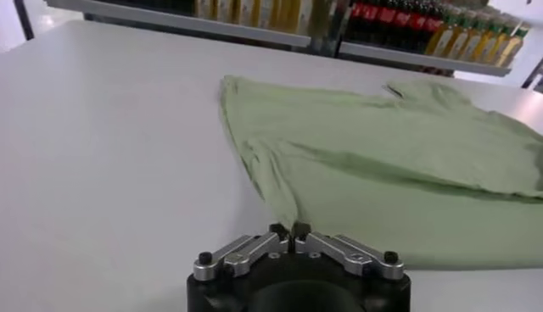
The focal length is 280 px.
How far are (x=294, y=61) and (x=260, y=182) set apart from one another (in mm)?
383

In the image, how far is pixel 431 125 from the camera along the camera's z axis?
17.82 inches

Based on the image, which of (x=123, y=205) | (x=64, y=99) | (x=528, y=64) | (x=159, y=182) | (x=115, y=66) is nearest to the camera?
(x=123, y=205)

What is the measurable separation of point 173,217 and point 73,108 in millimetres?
199

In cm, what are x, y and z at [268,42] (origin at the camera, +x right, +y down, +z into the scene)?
(-1.3, -49.4, 117.3)

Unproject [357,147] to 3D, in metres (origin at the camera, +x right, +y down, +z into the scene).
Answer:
(0.110, -0.017, 0.359)

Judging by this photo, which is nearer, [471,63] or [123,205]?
[123,205]

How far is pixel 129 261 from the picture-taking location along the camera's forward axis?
7.44 inches

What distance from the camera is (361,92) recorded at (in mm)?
517

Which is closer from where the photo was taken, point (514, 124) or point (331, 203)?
point (331, 203)

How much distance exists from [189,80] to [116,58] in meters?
0.125

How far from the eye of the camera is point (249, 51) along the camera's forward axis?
0.575 m

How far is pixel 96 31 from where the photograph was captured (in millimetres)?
506

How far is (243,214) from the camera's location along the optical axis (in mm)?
243

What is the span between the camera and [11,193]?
0.213 meters

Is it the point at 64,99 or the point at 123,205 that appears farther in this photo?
the point at 64,99

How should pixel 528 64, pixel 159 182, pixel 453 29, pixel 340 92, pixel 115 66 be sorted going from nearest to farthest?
pixel 159 182
pixel 115 66
pixel 340 92
pixel 453 29
pixel 528 64

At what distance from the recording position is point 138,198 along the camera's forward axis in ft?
0.767

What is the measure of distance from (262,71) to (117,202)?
1.169 ft

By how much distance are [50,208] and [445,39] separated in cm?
142.4

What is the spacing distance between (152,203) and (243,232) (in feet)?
0.265

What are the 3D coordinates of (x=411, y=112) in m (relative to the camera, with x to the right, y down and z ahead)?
(0.237, -0.082, 0.473)

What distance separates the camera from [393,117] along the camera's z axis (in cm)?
44.8
